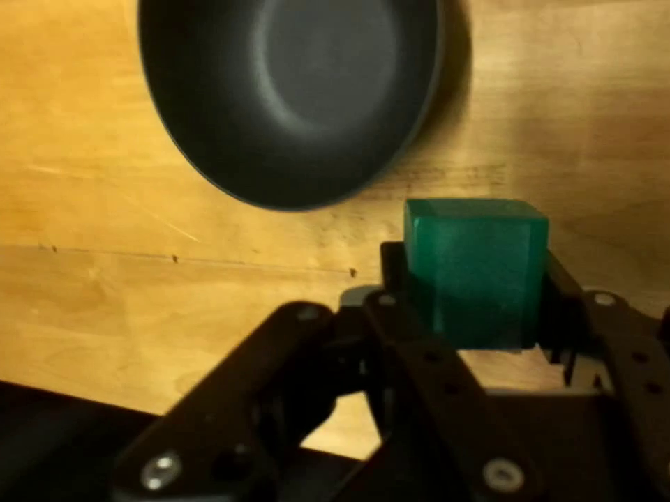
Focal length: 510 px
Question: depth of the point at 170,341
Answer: 44.5cm from the camera.

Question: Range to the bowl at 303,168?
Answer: It's roughly 33.1cm from the lens.

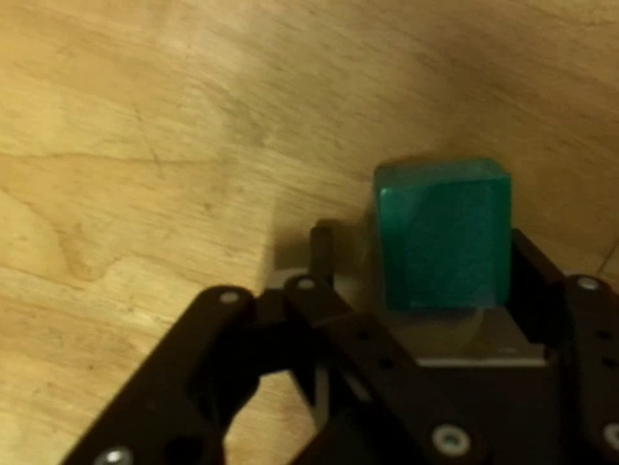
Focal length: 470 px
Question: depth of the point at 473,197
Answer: 13.2cm from the camera.

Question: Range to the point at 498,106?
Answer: It's roughly 14.7cm from the lens.

